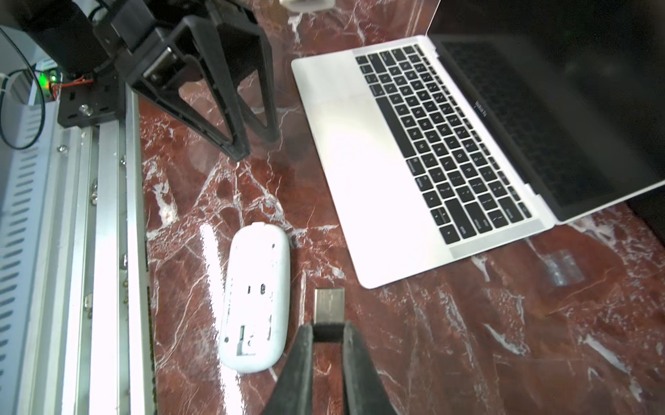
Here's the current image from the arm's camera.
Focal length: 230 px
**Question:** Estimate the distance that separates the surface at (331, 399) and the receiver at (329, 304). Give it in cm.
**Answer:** 3.4

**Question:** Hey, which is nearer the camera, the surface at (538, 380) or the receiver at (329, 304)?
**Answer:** receiver at (329, 304)

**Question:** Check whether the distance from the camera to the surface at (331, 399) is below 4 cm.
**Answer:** No

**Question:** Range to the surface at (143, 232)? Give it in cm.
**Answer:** 24.4

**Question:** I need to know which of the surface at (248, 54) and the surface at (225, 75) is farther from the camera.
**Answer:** surface at (248, 54)

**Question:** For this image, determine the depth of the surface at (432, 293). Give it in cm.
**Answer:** 21.8

